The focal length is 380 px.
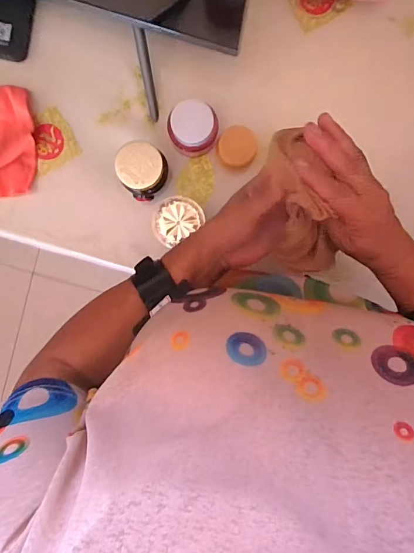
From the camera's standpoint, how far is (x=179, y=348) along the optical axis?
0.255m

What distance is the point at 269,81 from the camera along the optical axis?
0.553 meters

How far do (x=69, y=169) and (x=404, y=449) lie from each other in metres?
0.506

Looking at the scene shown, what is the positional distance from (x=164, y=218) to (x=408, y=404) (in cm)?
35.3

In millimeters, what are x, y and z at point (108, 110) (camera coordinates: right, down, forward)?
(-137, -231, 535)

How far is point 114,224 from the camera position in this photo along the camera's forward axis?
1.784 ft

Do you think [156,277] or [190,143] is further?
[190,143]

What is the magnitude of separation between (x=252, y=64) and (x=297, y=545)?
21.99 inches

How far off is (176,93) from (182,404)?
17.66 inches

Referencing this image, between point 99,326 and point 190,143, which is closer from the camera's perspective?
point 99,326

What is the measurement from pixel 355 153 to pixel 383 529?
273 millimetres

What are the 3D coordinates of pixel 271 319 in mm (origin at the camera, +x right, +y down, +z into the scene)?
(45, 30, 268)

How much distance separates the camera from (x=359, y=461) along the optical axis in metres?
0.211

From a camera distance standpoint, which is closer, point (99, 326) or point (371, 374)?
point (371, 374)

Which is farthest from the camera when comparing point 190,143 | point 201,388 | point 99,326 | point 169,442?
point 190,143

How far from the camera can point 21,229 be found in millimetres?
533

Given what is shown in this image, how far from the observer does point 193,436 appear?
0.722ft

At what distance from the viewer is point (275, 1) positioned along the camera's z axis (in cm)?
51.4

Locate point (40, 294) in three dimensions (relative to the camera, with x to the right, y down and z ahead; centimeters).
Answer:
(-60.6, 6.7, 140.0)

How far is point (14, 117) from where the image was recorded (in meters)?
0.518

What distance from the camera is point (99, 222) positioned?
0.539m

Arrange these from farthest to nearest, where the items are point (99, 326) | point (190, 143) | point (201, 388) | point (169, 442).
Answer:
point (190, 143)
point (99, 326)
point (201, 388)
point (169, 442)

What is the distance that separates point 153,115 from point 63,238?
209 millimetres
